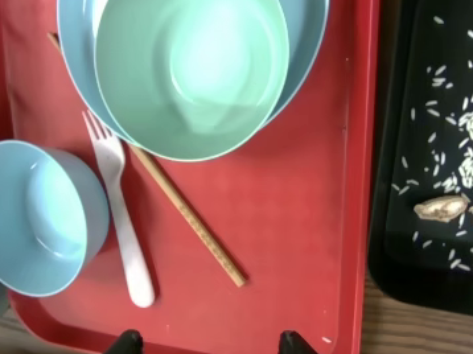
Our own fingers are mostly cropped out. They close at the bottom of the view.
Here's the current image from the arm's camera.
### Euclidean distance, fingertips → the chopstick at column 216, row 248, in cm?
21.6 cm.

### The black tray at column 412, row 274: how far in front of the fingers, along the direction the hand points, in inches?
5.8 in.

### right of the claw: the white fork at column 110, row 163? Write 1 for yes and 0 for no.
0

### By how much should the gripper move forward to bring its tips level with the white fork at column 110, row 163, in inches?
9.2 in.

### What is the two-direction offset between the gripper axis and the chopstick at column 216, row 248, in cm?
Right: 0.3 cm, down: 9.4 cm.

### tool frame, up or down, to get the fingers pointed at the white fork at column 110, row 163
Down.

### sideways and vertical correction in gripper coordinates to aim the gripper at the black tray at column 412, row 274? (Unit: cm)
Right: 12.4 cm, down: 8.4 cm.

